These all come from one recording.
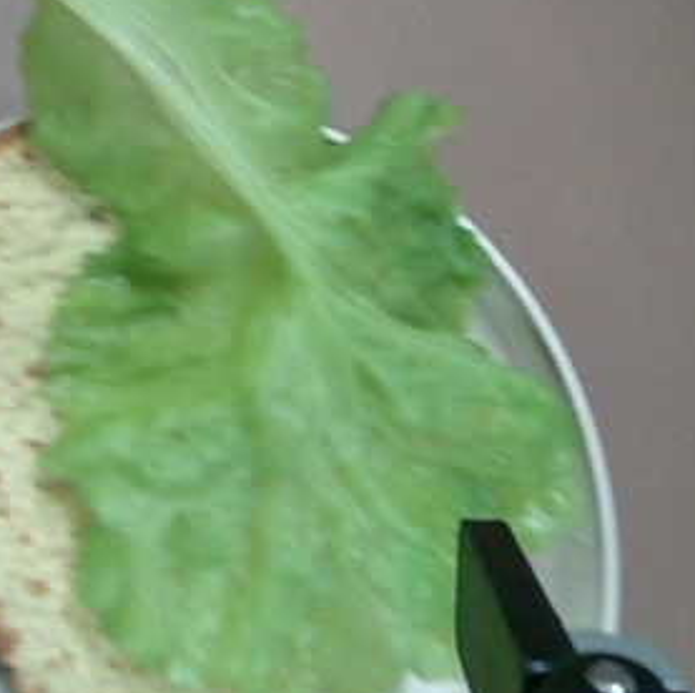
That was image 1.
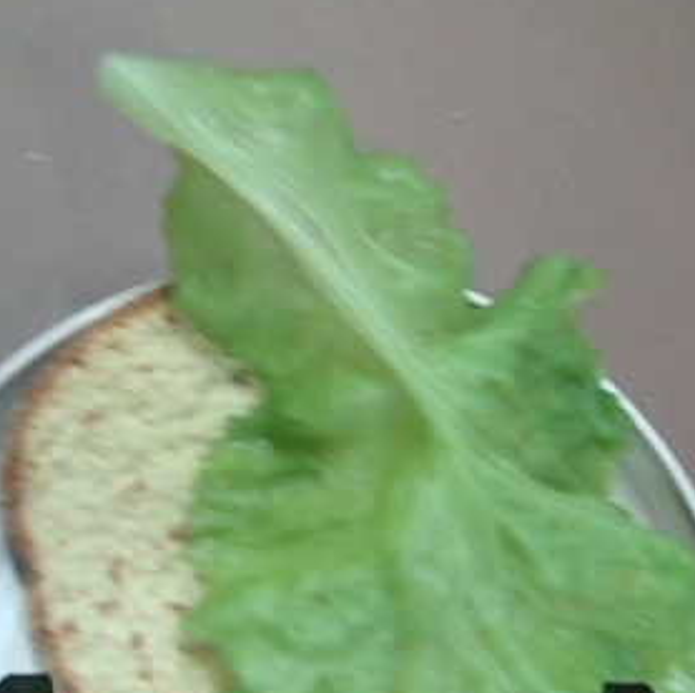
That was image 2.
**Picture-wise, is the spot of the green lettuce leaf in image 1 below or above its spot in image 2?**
above

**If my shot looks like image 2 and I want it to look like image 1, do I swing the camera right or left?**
right

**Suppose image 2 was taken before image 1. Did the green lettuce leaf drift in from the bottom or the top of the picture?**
the bottom

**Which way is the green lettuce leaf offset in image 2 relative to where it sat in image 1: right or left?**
right

